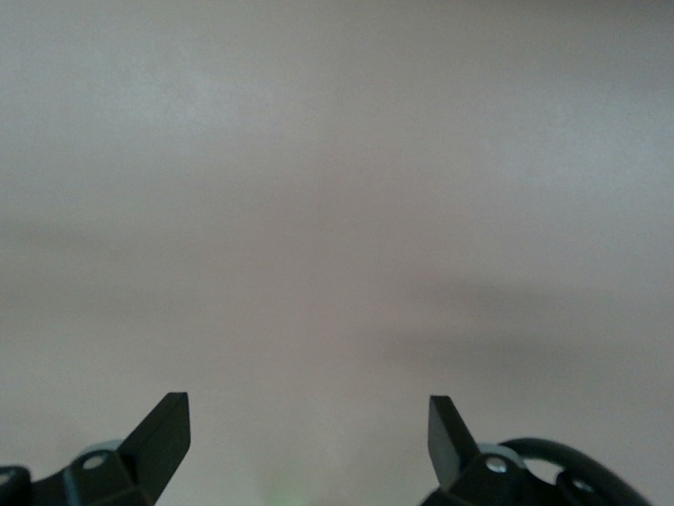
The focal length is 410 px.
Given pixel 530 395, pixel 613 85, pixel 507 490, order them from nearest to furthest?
pixel 507 490
pixel 613 85
pixel 530 395

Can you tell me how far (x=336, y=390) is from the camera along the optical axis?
1.993ft

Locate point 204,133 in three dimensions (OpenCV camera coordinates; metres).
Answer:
(-0.177, -0.159, 0.534)

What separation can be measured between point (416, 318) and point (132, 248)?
1.354 feet

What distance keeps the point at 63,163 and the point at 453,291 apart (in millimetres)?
561

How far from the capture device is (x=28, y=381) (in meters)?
0.610

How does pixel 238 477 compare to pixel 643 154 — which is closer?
pixel 643 154

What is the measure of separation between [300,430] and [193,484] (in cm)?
20.0

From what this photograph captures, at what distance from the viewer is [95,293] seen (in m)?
0.581

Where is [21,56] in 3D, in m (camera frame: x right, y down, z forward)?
(-0.407, -0.253, 0.517)

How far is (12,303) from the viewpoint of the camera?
0.585m

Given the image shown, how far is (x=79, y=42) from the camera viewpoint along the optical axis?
513 millimetres

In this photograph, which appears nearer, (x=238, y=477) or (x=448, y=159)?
(x=448, y=159)

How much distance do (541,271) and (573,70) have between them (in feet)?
0.867

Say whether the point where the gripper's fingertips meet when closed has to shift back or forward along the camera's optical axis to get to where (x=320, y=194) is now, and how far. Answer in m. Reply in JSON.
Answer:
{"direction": "forward", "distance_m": 0.385}

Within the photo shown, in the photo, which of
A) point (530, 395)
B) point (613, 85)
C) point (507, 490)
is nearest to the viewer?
point (507, 490)

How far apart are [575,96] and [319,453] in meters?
0.622

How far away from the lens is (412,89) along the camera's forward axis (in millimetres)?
521

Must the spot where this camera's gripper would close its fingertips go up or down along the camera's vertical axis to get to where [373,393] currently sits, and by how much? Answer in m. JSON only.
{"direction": "down", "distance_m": 0.148}

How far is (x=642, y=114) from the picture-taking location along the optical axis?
52.4 centimetres

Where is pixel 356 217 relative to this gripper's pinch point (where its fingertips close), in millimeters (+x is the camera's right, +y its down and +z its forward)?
(34, -110, 391)

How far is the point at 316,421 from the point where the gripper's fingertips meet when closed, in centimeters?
49.4

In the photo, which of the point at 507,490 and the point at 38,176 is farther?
the point at 38,176

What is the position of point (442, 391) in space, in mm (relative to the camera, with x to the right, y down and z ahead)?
(154, 204, 606)

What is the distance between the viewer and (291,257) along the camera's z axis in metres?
0.567

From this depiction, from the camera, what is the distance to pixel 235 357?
0.598m

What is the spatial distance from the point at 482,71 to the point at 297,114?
9.56 inches
